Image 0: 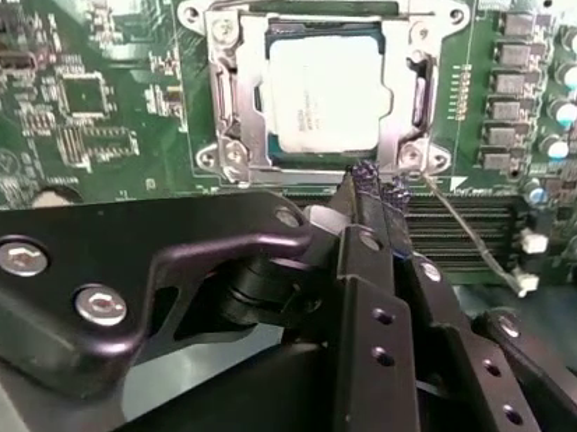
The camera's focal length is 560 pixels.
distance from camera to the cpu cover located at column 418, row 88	20.4 centimeters.
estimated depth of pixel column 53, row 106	22.3 centimeters.
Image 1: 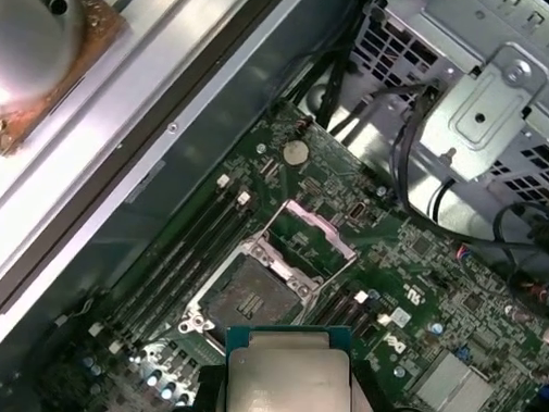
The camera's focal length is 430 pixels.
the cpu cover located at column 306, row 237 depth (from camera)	34.0 centimeters.
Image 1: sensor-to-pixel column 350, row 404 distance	14.8 centimeters.
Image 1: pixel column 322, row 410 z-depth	14.7 centimeters.
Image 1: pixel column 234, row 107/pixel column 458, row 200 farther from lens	Pixel column 458, row 200.
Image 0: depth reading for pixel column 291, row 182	23.0 centimeters.
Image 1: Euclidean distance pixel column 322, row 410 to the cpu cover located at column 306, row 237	19.9 centimeters.
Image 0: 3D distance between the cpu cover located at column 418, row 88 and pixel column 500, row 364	13.4 centimeters.
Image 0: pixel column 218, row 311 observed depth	10.8 centimeters.
